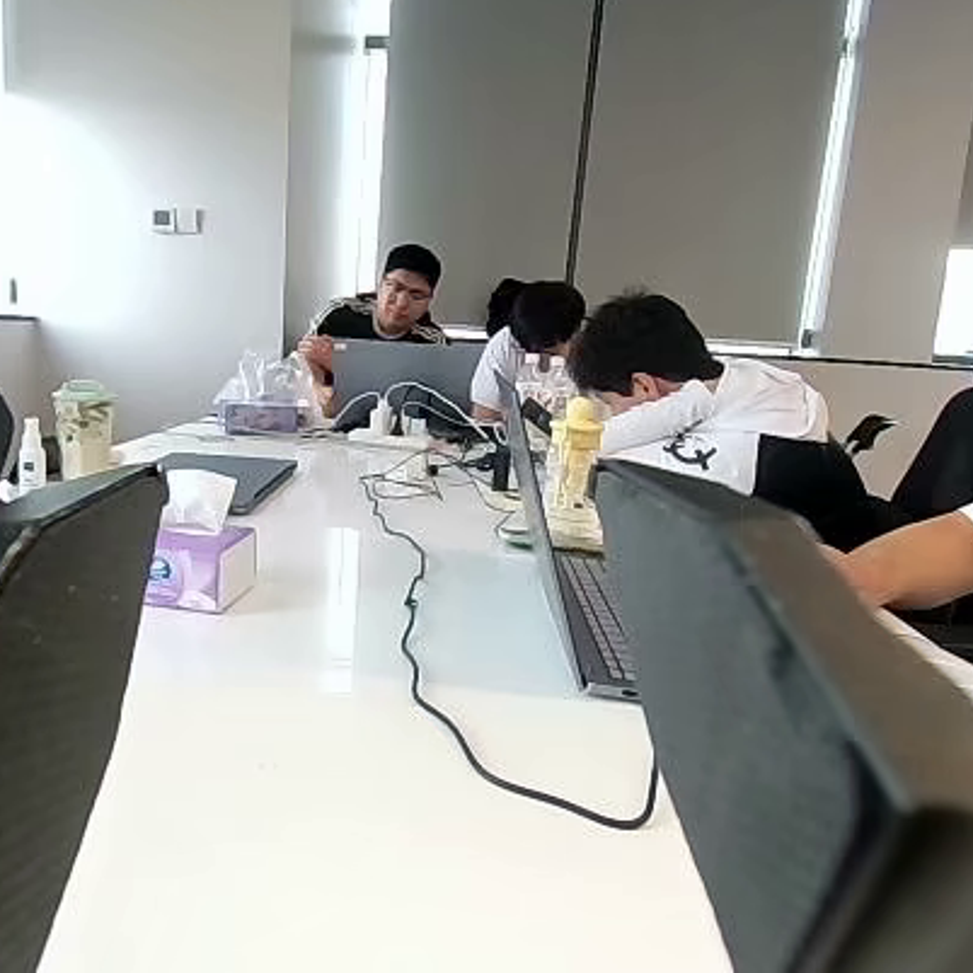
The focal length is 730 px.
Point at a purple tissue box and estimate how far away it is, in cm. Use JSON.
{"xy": [199, 572], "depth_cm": 68.2}
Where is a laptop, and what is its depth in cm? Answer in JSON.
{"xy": [586, 611], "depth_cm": 70.1}
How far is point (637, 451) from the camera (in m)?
1.173
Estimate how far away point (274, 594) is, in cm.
74.7
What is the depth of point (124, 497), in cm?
8.5
